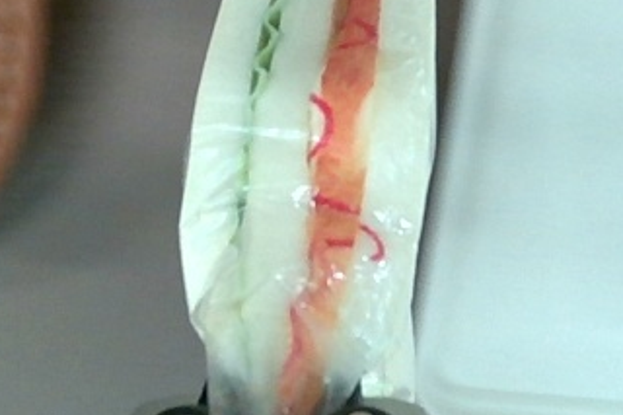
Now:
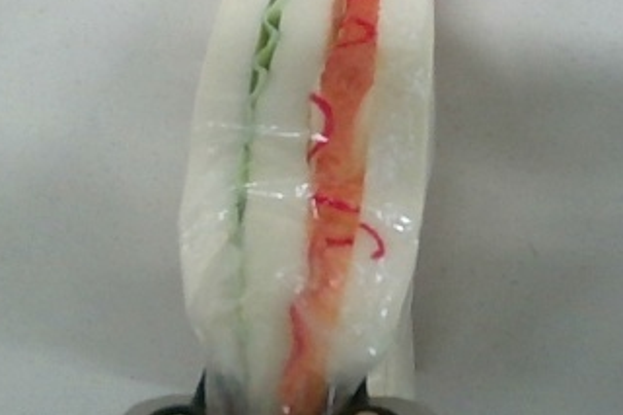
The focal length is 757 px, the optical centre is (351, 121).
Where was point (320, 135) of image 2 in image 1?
moved
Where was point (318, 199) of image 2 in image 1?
moved
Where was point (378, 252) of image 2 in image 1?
moved
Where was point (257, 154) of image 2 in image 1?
moved
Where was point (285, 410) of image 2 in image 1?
moved
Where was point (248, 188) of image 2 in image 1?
moved
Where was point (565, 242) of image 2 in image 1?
out of view
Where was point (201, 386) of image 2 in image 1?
on the gripper
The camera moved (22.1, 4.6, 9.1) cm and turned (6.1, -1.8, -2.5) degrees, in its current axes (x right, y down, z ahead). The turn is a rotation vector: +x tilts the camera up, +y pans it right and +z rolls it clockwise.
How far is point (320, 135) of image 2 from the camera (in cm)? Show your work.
Match in image 1: it moved, so can't triangulate
Depth by eye ≈ 13.6 cm
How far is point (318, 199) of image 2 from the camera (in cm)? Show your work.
Match in image 1: it moved, so can't triangulate
Depth by eye ≈ 12.9 cm
